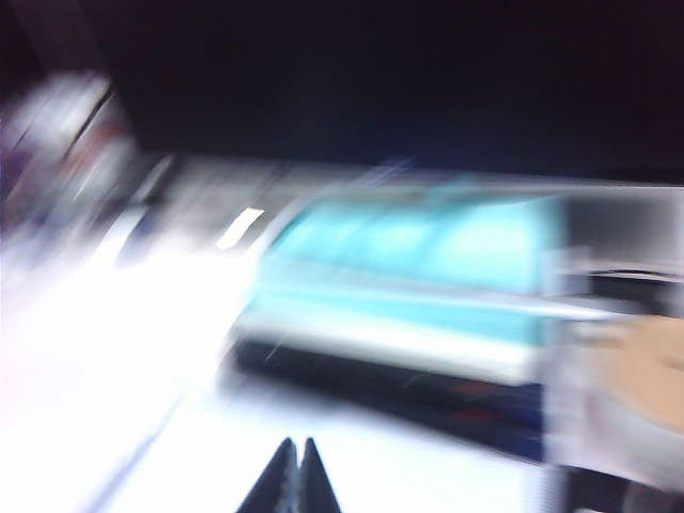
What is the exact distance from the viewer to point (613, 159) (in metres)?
0.323

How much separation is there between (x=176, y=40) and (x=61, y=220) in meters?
0.508

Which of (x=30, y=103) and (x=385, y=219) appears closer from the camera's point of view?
(x=385, y=219)

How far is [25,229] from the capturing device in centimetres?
75.4

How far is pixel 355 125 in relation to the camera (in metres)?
0.377

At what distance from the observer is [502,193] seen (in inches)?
20.14

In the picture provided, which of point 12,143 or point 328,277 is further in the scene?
point 12,143

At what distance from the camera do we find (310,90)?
1.229 feet

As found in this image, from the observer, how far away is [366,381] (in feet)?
1.349

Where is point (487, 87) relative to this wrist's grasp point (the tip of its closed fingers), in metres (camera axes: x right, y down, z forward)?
(0.102, -0.149, 0.228)

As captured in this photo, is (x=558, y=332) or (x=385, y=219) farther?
(x=385, y=219)

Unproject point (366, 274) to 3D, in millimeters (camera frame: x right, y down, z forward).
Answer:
(16, 17, 426)

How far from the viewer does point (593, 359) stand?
0.354 meters

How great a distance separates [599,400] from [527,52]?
24.8cm

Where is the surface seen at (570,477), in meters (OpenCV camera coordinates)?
(0.160, 0.161, 0.353)

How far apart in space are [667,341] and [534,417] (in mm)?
108

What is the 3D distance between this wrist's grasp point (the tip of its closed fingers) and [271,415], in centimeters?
35.4

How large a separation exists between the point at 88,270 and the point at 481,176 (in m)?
0.554

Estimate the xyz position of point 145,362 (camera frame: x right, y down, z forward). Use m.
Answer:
(-0.209, 0.112, 0.505)

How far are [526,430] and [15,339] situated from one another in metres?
0.554

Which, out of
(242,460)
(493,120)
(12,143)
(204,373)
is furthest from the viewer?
(12,143)

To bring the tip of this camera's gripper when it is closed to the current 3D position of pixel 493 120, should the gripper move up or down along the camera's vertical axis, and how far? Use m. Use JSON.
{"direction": "up", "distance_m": 0.130}

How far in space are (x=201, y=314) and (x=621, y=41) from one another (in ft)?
1.544

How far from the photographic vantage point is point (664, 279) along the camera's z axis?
46.0cm

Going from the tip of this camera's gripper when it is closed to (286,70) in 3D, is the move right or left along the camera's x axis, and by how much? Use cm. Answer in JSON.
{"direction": "left", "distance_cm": 3.8}

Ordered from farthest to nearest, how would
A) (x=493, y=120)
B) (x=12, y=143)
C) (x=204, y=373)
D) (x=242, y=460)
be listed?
(x=12, y=143), (x=204, y=373), (x=242, y=460), (x=493, y=120)

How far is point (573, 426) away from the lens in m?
0.371
